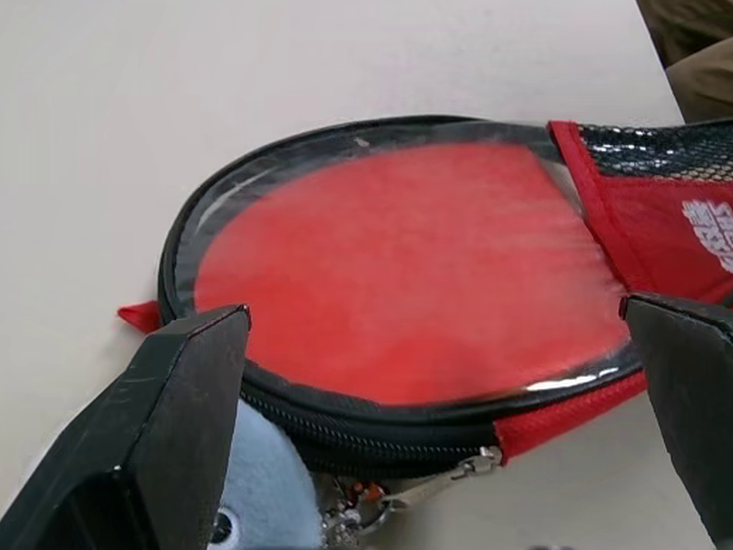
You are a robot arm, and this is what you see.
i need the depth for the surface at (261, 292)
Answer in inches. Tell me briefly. From the lens, the surface at (261, 292) is about 6.7in away.
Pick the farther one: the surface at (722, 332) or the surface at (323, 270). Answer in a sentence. Looking at the surface at (722, 332) and the surface at (323, 270), the one further back is the surface at (323, 270).
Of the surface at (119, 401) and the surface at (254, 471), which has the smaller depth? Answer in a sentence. Of the two, the surface at (119, 401) and the surface at (254, 471), the one nearest the camera is the surface at (119, 401).
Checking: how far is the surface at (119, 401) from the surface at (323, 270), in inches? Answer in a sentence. distance from the surface at (119, 401) to the surface at (323, 270) is roughly 4.4in
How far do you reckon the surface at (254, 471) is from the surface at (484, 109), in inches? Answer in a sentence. The distance of the surface at (254, 471) from the surface at (484, 109) is about 8.5in.
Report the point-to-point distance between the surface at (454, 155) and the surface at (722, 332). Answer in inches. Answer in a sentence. Measured point to point, the surface at (454, 155) and the surface at (722, 332) are 6.4in apart.
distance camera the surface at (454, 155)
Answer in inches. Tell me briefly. The scene depth at the surface at (454, 155) is 9.0in.
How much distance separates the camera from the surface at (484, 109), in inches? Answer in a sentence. Along the camera's viewing axis, the surface at (484, 109) is 10.8in out.
